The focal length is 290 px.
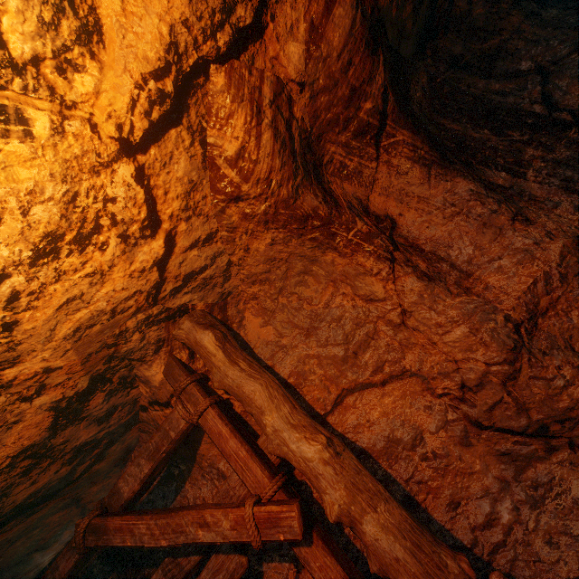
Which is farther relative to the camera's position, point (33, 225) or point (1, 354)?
point (1, 354)

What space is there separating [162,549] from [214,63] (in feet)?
14.0

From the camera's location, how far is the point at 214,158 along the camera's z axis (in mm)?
2082

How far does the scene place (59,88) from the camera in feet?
4.52

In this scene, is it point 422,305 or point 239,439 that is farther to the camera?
point 422,305

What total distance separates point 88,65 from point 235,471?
263cm

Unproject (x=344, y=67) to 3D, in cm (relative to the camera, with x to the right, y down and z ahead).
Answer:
(42, -171, 222)

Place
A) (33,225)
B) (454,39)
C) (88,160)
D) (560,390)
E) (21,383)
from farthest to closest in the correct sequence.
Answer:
(454,39) > (560,390) > (21,383) > (88,160) > (33,225)

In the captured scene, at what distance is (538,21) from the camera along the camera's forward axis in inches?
124

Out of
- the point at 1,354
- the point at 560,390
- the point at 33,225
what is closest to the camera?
the point at 33,225

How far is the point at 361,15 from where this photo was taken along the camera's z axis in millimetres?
2086

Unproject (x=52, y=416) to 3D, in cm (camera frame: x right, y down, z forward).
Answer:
(-187, 101, 229)

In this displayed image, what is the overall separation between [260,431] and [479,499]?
1.84 metres

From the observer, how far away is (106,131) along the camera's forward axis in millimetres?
1591

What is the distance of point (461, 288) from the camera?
2.49 metres

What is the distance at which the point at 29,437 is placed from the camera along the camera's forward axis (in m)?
2.21

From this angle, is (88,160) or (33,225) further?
(88,160)

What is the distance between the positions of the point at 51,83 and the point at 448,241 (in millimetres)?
2958

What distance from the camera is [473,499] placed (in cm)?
226

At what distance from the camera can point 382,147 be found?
8.72 feet

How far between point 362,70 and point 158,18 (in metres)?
1.51

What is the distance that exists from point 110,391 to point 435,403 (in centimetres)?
286

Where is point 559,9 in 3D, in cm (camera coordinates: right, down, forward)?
(306, -317, 328)
